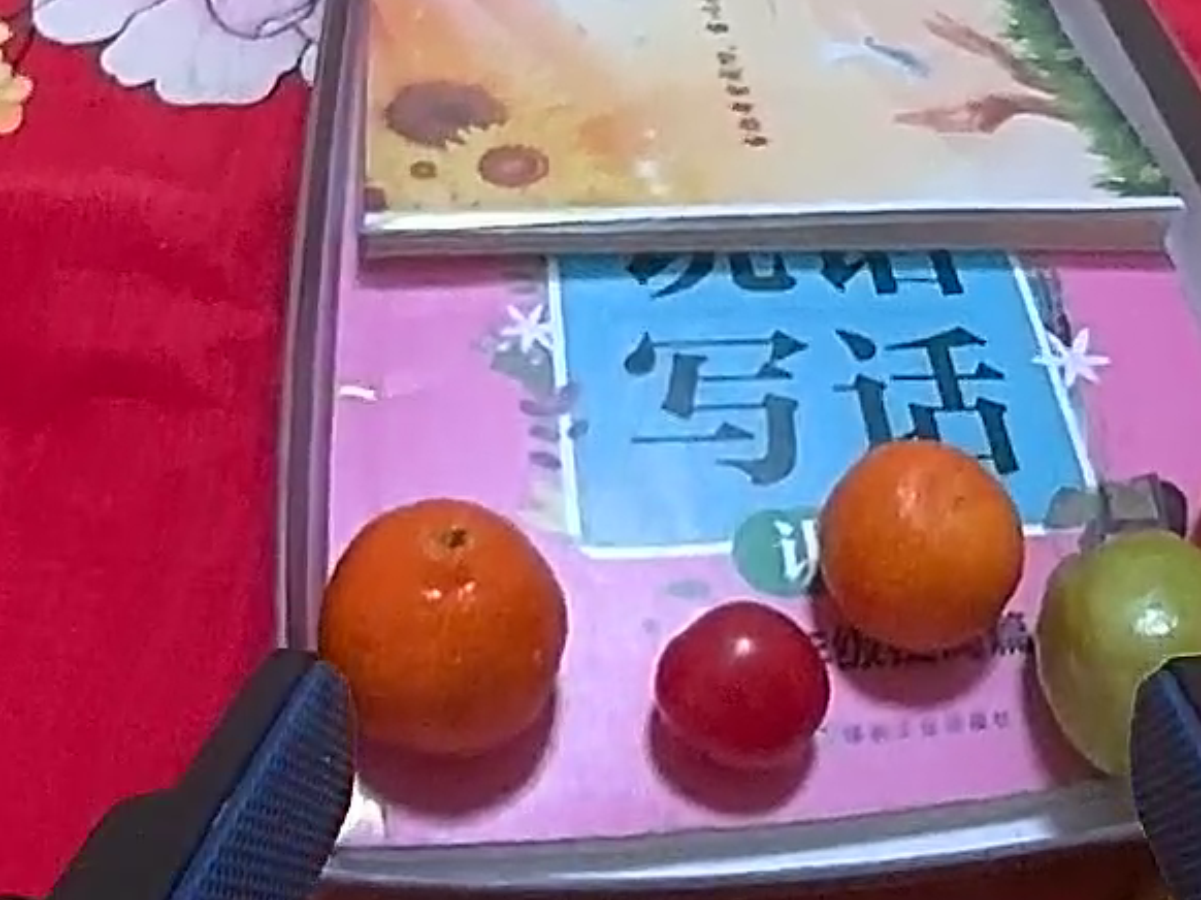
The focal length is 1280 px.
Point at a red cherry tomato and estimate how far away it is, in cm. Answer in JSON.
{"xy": [739, 678], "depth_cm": 20.3}
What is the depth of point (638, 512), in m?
0.246
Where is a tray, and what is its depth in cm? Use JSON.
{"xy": [568, 389], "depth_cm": 26.2}
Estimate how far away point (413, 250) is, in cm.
27.2
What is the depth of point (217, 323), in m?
0.253
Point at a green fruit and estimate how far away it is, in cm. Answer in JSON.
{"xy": [1129, 603], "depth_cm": 21.1}
